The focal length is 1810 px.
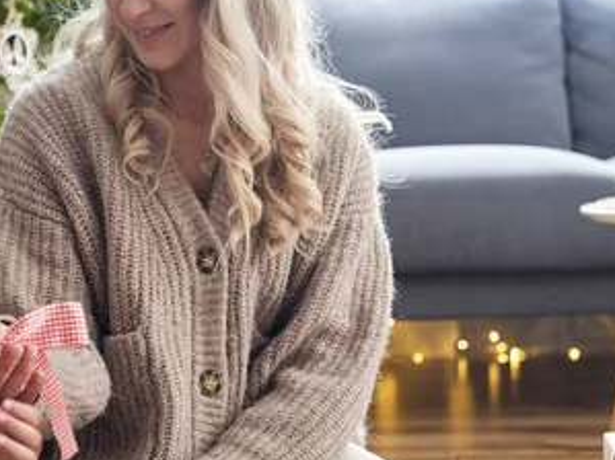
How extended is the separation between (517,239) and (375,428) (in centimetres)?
47

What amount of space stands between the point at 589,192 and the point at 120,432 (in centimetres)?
184

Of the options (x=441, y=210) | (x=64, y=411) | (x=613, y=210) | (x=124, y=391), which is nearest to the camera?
(x=64, y=411)

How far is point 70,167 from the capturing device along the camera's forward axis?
1.92 metres

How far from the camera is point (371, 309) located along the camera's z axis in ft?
6.63

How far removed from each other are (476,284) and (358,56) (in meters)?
0.73

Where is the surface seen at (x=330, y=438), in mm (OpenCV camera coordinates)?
(24, 222, 1924)

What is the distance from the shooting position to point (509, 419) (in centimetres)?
350

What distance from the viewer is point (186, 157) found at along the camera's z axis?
78.0 inches

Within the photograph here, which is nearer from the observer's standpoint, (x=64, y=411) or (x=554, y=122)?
(x=64, y=411)

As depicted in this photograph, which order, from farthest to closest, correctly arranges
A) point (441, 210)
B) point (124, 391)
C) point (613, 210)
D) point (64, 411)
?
point (441, 210), point (613, 210), point (124, 391), point (64, 411)

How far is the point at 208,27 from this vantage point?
191 cm

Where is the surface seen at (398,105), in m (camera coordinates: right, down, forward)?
(0.20, -0.28, 4.06)

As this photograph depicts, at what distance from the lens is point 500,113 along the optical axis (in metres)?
4.09

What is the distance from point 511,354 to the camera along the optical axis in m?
4.28

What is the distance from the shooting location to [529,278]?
3.60 meters

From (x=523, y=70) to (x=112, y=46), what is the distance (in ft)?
7.42

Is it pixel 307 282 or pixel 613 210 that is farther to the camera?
pixel 613 210

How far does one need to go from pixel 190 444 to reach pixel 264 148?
0.33 meters

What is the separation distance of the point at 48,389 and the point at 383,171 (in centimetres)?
205

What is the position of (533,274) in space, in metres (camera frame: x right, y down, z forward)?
(0.44, 0.09, 3.60)

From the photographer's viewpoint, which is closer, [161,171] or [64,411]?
[64,411]

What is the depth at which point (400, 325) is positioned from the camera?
438 cm
